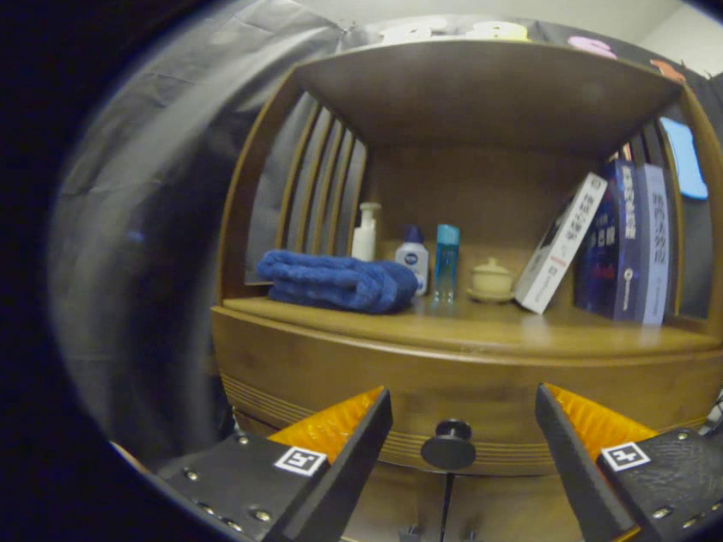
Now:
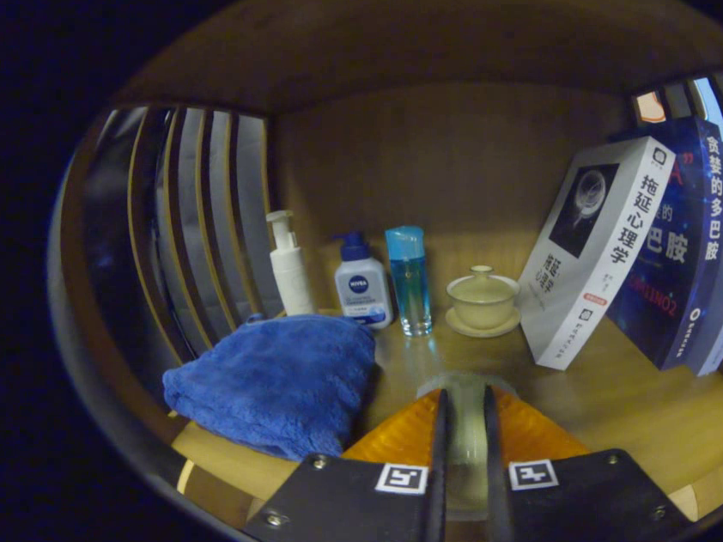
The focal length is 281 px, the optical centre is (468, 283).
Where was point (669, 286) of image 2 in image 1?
[610, 261]
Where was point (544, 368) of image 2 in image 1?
[527, 311]
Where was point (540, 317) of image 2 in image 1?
[526, 284]
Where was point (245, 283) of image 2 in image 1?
[329, 242]
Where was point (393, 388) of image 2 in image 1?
[418, 314]
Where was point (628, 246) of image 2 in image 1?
[576, 231]
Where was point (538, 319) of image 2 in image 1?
[525, 285]
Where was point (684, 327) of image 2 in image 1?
[622, 285]
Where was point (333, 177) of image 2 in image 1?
[405, 197]
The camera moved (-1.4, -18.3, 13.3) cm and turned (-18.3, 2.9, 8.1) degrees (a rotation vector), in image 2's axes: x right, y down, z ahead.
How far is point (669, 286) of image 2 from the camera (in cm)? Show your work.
Same point in image 1: (610, 261)
Lens distortion: too large to triangulate
Depth ≈ 21.1 cm
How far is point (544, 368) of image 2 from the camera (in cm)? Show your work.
Same point in image 1: (527, 311)
Lens distortion: too large to triangulate
Depth ≈ 25.3 cm
